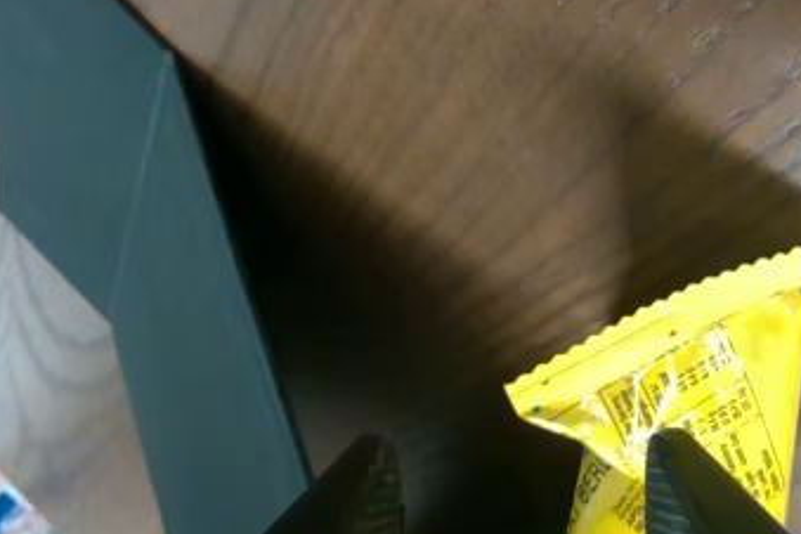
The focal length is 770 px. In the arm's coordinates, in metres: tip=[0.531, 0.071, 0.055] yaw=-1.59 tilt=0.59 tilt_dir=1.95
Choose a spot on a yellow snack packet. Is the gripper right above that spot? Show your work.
Yellow snack packet: at (691, 367)
Going straight down, the gripper lands at: (644, 299)
Gap right in the picture ≈ 0.010 m
Gap up in the picture ≈ -0.008 m
Picture right, in the arm's axes = (cos(yaw), sin(yaw)) = (cos(-1.59), sin(-1.59)) = (-0.019, -1.000)
Picture up, in the arm's axes = (-sin(yaw), cos(yaw)) = (1.000, -0.019)
Move = gap right × picture right + gap up × picture up = 0.010 × (-0.019, -1.000) + (-0.008) × (1.000, -0.019) = (-0.008, -0.010) m
Target = tip + move = (0.531, 0.071) + (-0.008, -0.010) = (0.523, 0.061) m
Distance to move = √((-0.008)² + (-0.010)²) = 0.013 m
Lined up (within 0.02 m)? 0.013 < 0.02, so yes
